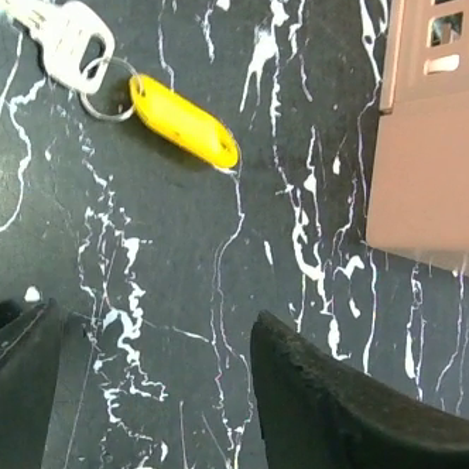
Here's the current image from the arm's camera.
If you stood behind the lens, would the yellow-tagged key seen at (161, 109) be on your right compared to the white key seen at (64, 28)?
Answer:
Yes
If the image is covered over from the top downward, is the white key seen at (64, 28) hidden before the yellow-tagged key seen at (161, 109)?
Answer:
Yes
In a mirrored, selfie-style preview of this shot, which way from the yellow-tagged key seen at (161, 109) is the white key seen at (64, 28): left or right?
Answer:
Right
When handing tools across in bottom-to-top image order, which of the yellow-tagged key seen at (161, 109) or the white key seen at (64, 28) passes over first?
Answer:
The yellow-tagged key
